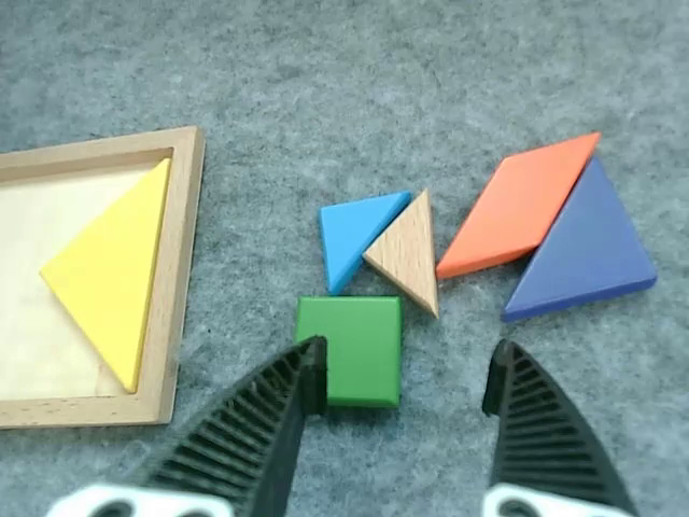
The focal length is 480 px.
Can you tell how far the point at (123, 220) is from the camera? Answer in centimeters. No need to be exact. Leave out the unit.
19
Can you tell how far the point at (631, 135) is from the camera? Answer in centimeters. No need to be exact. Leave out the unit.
17
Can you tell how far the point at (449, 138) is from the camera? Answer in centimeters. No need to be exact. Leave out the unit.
19
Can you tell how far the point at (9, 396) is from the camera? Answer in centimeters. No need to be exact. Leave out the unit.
18
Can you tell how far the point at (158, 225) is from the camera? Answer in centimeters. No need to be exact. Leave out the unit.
19
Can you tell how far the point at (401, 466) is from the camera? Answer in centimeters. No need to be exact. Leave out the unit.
15
